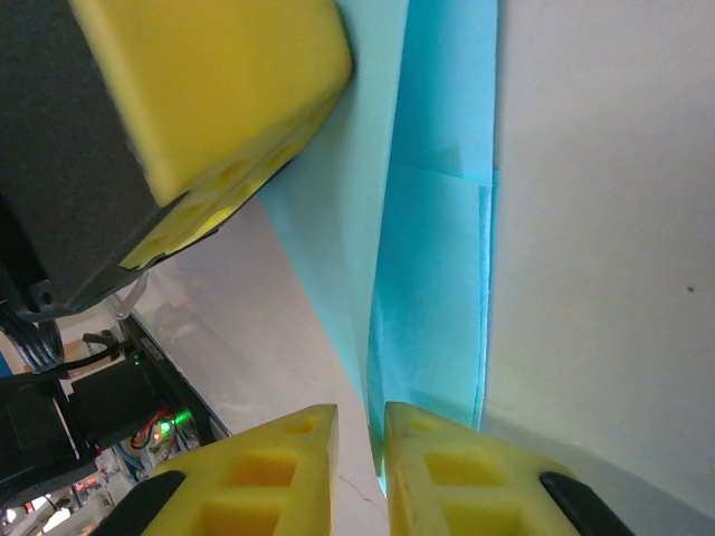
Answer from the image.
> Less than 31 centimetres between the lens and the point at (278, 335)? Return a boolean.
True
> How far is it from the point at (647, 168) over to the point at (434, 319), in cm?
4.8
> Between the point at (378, 242) and the point at (260, 176), how far is it, in cm?
3.0
> In this picture, how far from the camera is the point at (260, 176), in cm?
9.9
> How far does the point at (434, 319) lie from the point of view of this shot, in cm?
9.1
